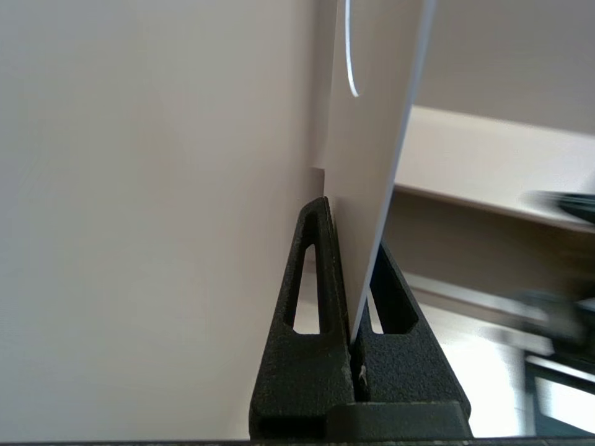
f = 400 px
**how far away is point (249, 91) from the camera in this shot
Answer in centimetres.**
I'd estimate 62.9 cm.

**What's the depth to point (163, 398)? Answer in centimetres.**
I'd estimate 56.1 cm.

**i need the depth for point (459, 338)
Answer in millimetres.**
Depth: 1116 mm.

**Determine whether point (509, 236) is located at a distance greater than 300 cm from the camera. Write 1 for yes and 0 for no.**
0

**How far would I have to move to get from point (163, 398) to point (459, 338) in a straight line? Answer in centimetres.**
85.1 cm or so.

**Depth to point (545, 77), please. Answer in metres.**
Roughly 1.173 m.

